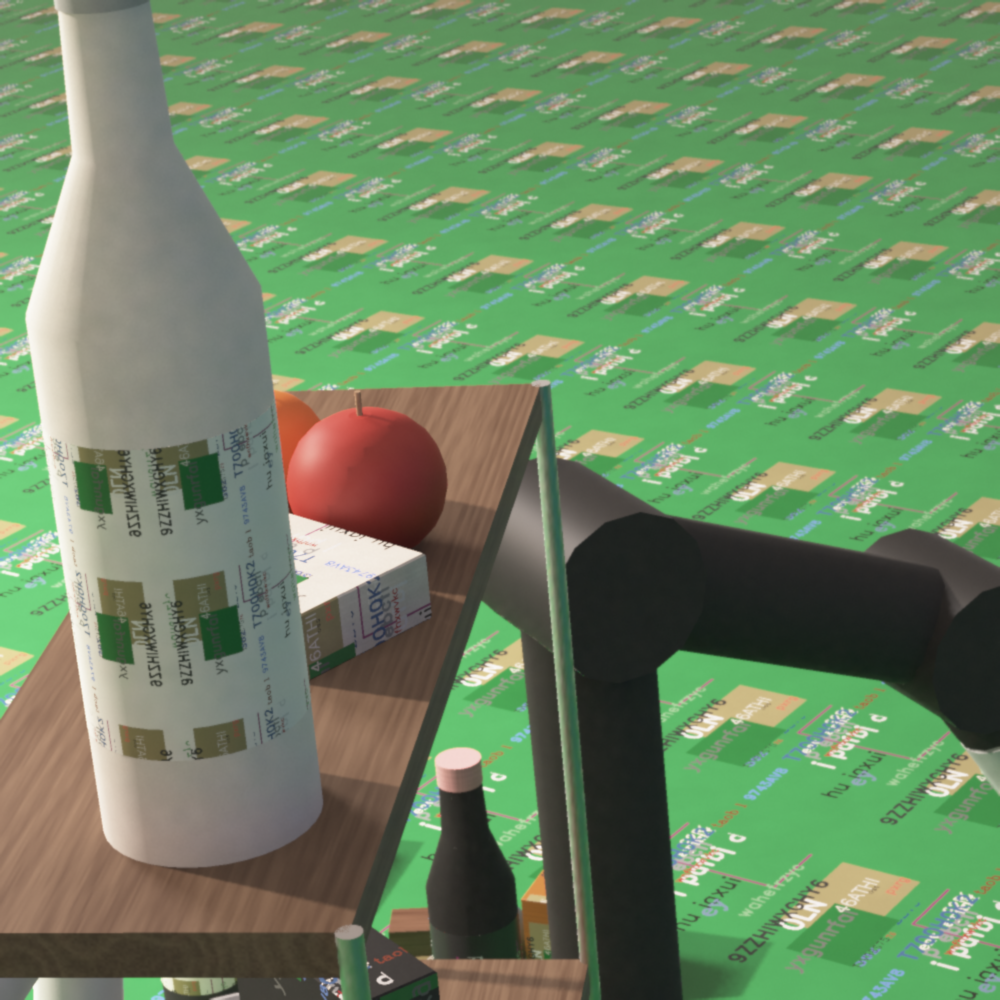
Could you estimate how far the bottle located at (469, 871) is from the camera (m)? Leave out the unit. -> 1.96
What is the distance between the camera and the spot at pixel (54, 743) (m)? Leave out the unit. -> 1.09
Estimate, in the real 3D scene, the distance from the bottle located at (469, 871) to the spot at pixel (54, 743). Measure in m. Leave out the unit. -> 0.89
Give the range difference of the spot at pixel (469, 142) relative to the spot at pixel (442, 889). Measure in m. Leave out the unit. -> 2.23
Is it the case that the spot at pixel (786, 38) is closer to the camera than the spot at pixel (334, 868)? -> no
